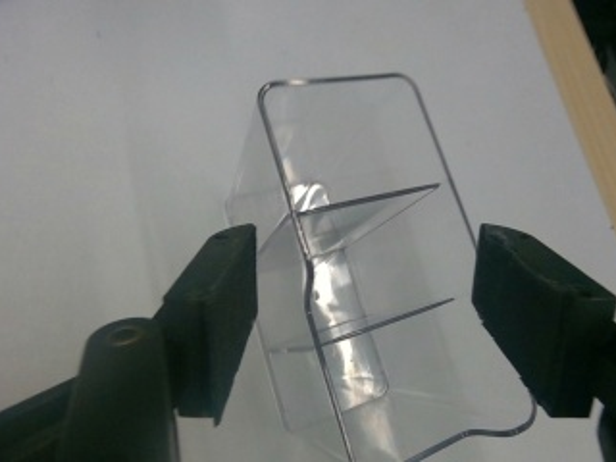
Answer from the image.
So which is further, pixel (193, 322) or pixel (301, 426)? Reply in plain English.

Pixel (301, 426) is deeper.

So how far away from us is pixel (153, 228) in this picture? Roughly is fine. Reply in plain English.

It's roughly 8 inches from the lens.

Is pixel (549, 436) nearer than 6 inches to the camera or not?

Nope.

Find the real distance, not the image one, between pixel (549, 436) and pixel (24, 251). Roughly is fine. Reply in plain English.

Looks like 12 inches.

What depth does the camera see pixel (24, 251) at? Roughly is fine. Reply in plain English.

About 8 inches from the camera.

